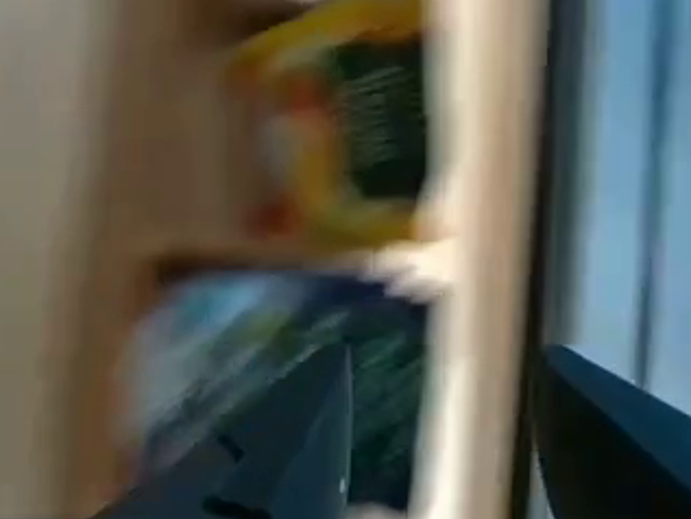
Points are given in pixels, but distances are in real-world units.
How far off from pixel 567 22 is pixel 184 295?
21.7 cm

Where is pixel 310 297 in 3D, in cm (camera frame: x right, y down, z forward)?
(-0.9, 1.0, 18.0)

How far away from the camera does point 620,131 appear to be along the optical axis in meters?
1.79

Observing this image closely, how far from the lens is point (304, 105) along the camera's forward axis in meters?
0.18

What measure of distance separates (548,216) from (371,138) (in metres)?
0.15

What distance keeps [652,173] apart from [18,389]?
1.92 m

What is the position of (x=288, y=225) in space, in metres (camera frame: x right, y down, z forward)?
(-0.015, -0.009, 0.192)

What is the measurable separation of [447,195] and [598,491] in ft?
0.69

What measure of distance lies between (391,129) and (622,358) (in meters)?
1.81

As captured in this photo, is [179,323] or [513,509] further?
[513,509]

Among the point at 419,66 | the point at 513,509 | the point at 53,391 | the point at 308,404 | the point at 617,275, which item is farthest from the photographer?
the point at 617,275

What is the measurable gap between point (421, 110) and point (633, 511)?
0.395 ft

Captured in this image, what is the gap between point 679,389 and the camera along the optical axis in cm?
194.5

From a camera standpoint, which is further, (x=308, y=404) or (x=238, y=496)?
(x=308, y=404)

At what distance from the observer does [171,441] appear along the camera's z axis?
7.07 inches

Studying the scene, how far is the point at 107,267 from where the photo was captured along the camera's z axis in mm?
171

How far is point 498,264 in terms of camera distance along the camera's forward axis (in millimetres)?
296

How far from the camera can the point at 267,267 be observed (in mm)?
183

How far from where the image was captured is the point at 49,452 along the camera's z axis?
0.658 feet

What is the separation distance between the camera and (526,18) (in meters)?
0.31

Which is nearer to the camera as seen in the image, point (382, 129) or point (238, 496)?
point (238, 496)

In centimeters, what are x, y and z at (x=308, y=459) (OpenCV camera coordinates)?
(-0.4, 2.0, 7.2)

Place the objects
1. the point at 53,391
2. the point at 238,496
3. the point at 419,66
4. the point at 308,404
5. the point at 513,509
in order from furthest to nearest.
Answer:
the point at 513,509 > the point at 53,391 > the point at 419,66 > the point at 308,404 > the point at 238,496
